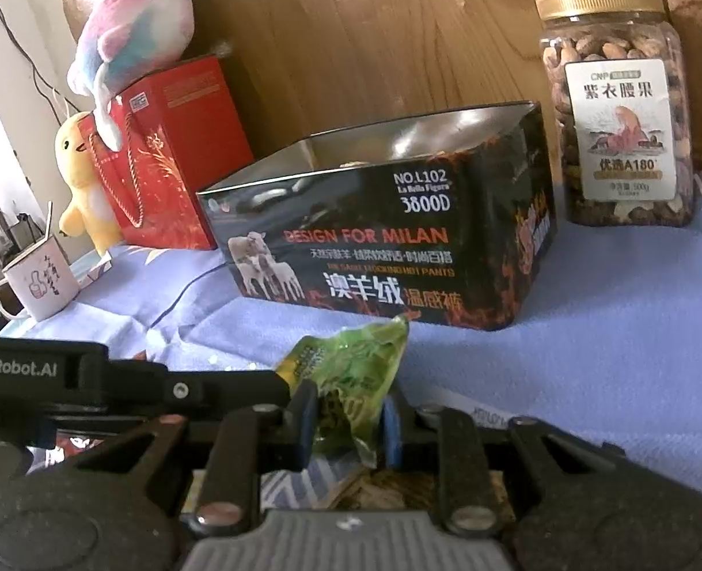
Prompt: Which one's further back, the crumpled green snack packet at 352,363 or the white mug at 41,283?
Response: the white mug

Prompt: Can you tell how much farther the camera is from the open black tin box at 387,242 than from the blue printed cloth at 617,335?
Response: 4.1 cm

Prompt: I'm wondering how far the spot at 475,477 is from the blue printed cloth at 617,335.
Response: 13.1 cm

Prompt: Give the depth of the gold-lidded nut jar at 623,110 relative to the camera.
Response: 19.7 cm

